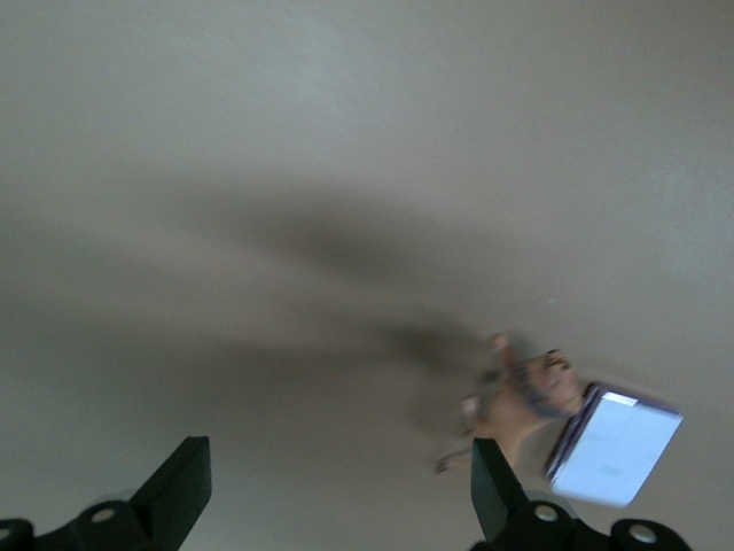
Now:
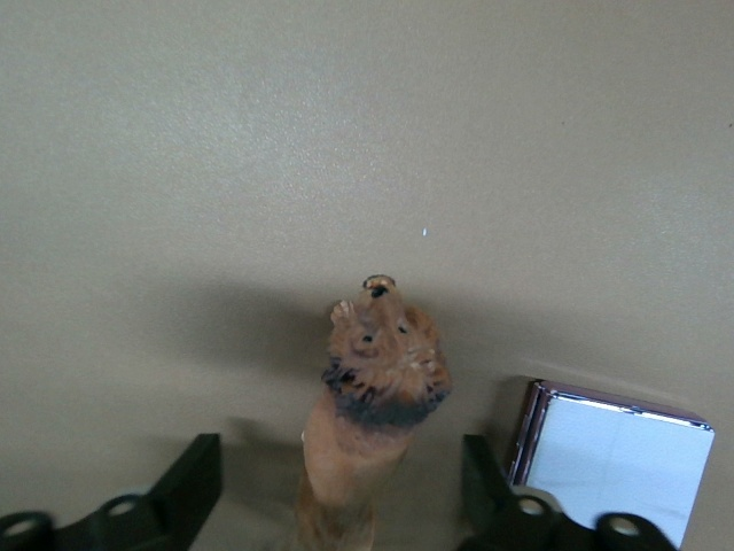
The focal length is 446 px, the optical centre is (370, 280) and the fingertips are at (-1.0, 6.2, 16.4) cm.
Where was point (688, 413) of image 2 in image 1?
[669, 405]
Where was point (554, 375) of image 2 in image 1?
[601, 380]
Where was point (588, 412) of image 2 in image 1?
[617, 406]
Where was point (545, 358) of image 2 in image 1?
[601, 370]
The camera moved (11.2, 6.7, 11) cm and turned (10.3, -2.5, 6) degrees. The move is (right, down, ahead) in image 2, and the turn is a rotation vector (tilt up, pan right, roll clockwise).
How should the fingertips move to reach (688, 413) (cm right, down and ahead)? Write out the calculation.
In image 1: (669, 405)
Lens distortion: small
Corrected for the turn = (669, 405) rotated by (-10.3, 2.5, -6) degrees = (736, 465)
Shift in y = 465 − 413 = 52 px
Pixels from centre = 465 − 280 = 185 px
Depth = (focal length × move down − pixels from centre × move ahead) ÷ shift = (446 × 6.7 − 185 × 11) ÷ 52 = (2988.2 − 2035) ÷ 52 = 953.2 ÷ 52 = 18.3 cm
Right of the camera ≈ 13.2 cm
Down from the camera ≈ 5.5 cm
From the fingertips = (right, down, depth) − fingertips = (13.2, 5.5, 18.3) − (-1.0, 6.2, 16.4) = (14.2, -0.7, 1.9) cm
If I closed now, would that point be between the fingertips? no
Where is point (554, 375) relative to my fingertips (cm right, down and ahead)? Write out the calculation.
In image 1: (601, 380)
Lens distortion: small
Corrected for the turn = (601, 380) rotated by (-10.3, 2.5, -6) degrees = (654, 444)
Shift in x = 654 − 554 = 100 px
Pixels from centre = 654 − 370 = 284 px
Depth = (focal length × move right − pixels from centre × move ahead) ÷ shift = (446 × 11.2 − 284 × 11) ÷ 100 = (4995.2 − 3124) ÷ 100 = 1871.2 ÷ 100 = 18.7 cm
Right of the camera = (x − centre x) × depth ÷ focal length = (554 − 370) × 18.7 ÷ 446 = 7.7 cm
Down from the camera = (y − centre y) × depth ÷ focal length = (375 − 280) × 18.7 ÷ 446 = 4.0 cm
From the fingertips = (right, down, depth) − fingertips = (7.7, 4.0, 18.7) − (-1.0, 6.2, 16.4) = (8.7, -2.2, 2.3) cm
If I closed now, would that point be between the fingertips? no
